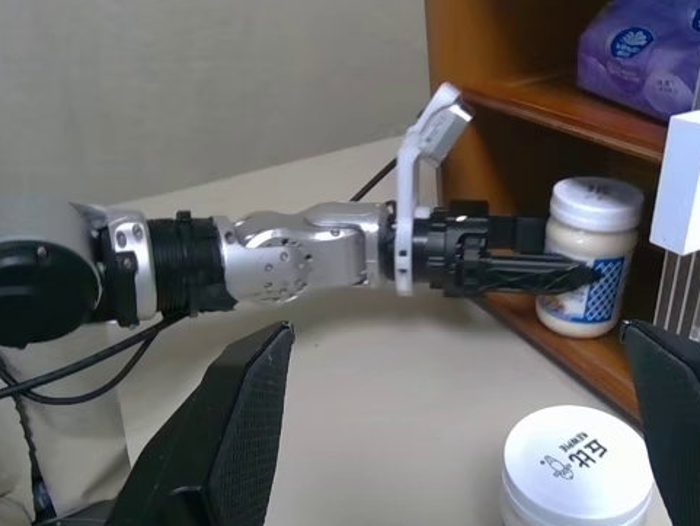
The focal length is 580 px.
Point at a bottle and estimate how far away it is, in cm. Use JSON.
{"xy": [594, 220], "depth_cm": 29.8}
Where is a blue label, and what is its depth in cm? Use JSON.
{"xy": [632, 40], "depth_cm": 27.3}
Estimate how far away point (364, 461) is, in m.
0.300
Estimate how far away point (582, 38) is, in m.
0.307
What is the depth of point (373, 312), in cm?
41.1
